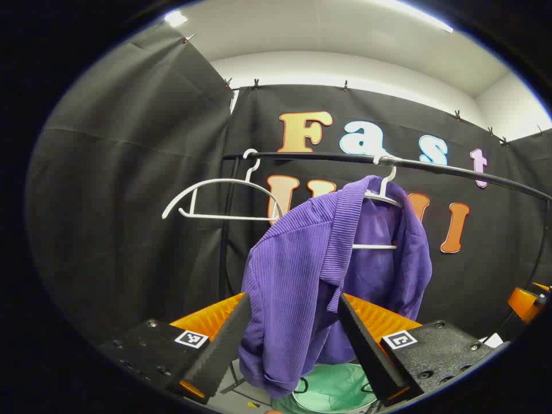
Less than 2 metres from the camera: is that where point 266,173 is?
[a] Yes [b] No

a

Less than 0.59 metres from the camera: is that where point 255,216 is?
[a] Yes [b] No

b

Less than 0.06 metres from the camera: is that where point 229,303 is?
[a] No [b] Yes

a

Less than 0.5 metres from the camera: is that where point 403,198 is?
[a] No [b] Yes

b

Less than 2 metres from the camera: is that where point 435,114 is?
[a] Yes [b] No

a

